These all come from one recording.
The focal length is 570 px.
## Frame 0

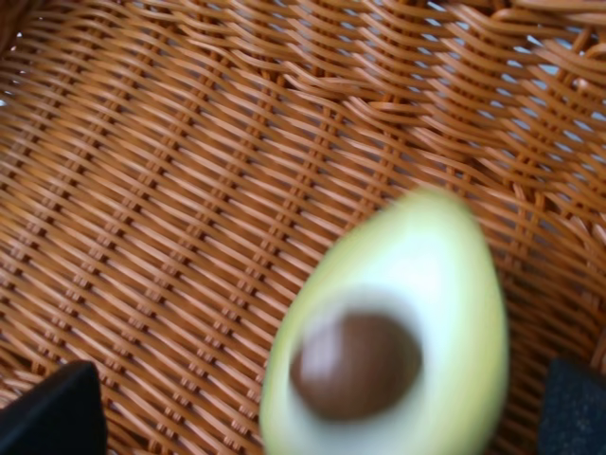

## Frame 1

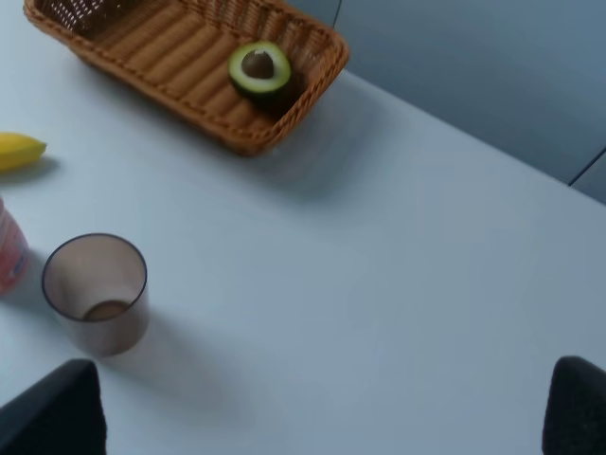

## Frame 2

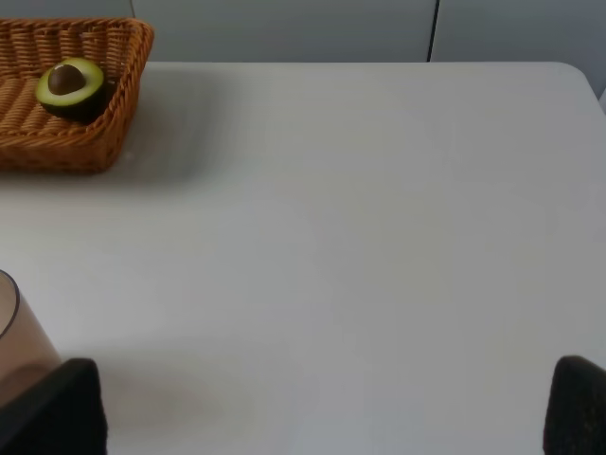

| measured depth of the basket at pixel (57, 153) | 487 mm |
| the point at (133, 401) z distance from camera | 389 mm |
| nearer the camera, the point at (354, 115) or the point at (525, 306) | the point at (525, 306) |
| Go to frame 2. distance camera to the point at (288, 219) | 497 mm |
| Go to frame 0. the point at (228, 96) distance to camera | 202 mm |
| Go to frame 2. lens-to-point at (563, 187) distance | 519 mm |
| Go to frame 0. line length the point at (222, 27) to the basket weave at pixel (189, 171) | 51 mm |
